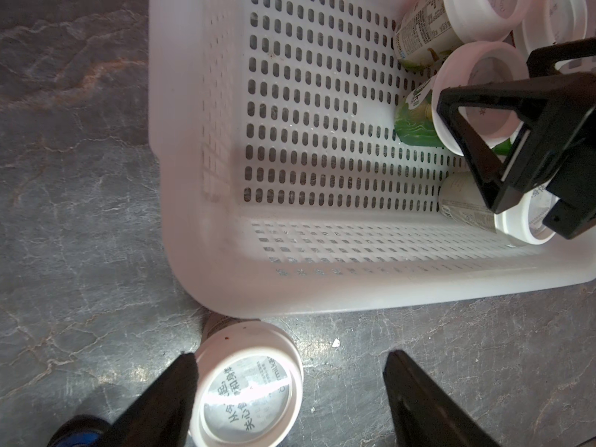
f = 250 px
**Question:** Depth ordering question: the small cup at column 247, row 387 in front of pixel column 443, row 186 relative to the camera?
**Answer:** Yep.

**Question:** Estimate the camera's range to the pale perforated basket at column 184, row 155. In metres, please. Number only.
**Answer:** 0.094

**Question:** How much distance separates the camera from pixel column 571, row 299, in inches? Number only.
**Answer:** 16.2

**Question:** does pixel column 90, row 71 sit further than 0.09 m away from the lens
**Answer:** Yep.

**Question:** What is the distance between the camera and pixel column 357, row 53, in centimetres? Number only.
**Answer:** 23.2

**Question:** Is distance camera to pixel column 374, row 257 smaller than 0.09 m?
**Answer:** Nope.

